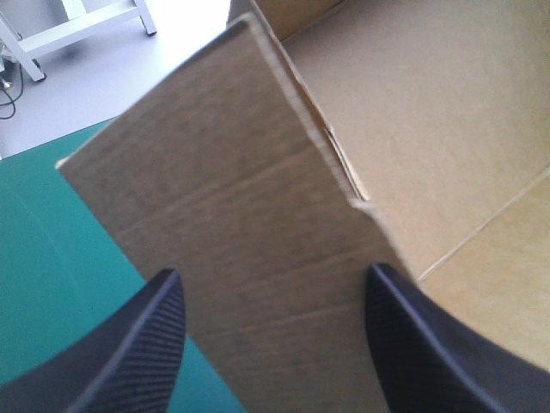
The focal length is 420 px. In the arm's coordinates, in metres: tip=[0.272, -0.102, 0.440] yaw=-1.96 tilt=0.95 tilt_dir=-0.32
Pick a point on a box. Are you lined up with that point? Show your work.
Box: pixel (258, 198)
Where the gripper would land if lowered vertically: (284, 318)
Offset right in the picture: about -0.003 m
Offset up in the picture: about 0.025 m
Picture right, in the arm's axes = (cos(yaw), sin(yaw)) = (cos(-1.96), sin(-1.96)) = (-0.379, -0.925)
Picture up, in the arm's axes = (-sin(yaw), cos(yaw)) = (0.925, -0.379)
Move = offset right * picture right + offset up * picture up = -0.003 * (-0.379, -0.925) + 0.025 * (0.925, -0.379) = (0.024, -0.007) m
Goal = tip + move = (0.272, -0.102) + (0.024, -0.007) = (0.296, -0.109) m
Length of the move = sqrt(0.024^2 + (-0.007)^2) = 0.025 m
Lined up (within 0.02 m)? 0.025 >= 0.02, so no
